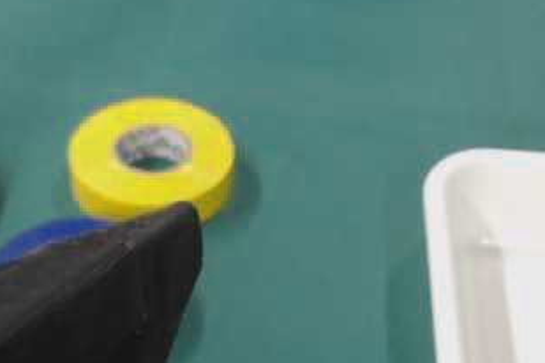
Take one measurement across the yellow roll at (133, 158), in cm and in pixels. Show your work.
Actual size ≈ 7.1 cm
Endpoints: (69, 157), (233, 160)
Size in pixels = √((233 - 69)² + (160 - 157)²) = 164 px
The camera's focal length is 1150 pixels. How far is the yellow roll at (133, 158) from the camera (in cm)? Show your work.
Depth = focal length · actual size / size in pixels = 1150 · 7.1 / 164 = 49.8 cm
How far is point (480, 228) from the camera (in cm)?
51.5
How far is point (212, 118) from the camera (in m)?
0.54
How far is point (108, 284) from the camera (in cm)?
12.1
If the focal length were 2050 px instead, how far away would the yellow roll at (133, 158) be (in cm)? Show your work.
Depth = focal length · actual size / size in pixels = 2050 · 7.1 / 164 = 88.8 cm
